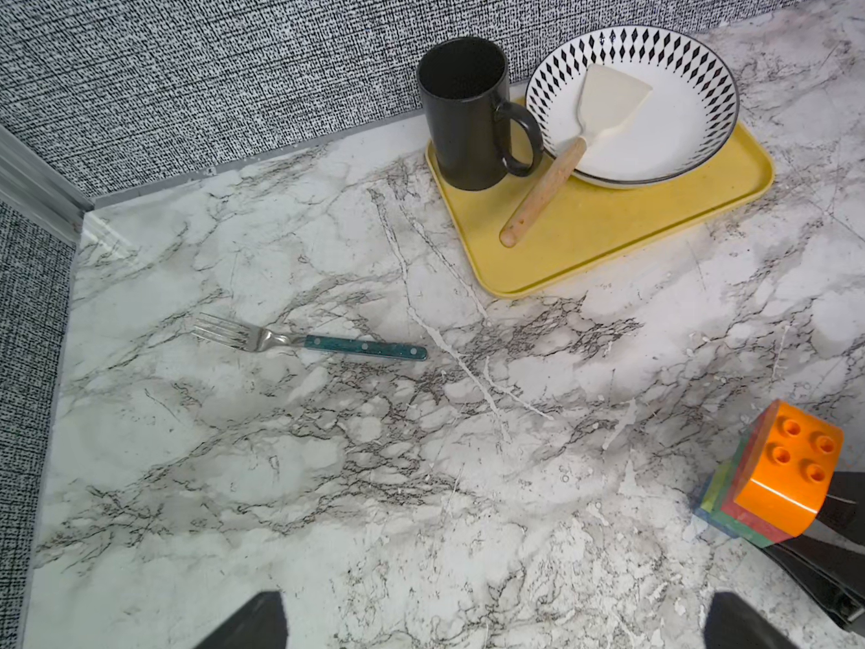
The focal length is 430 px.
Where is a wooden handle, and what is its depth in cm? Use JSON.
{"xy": [553, 179], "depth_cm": 33.7}
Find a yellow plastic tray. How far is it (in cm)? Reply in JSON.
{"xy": [596, 222], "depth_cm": 41.6}
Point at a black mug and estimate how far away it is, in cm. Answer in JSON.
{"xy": [462, 71], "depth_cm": 40.6}
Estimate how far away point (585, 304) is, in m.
0.389
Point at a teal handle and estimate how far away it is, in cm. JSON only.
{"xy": [324, 344], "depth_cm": 38.8}
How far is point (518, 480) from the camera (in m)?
0.340
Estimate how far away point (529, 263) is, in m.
0.407
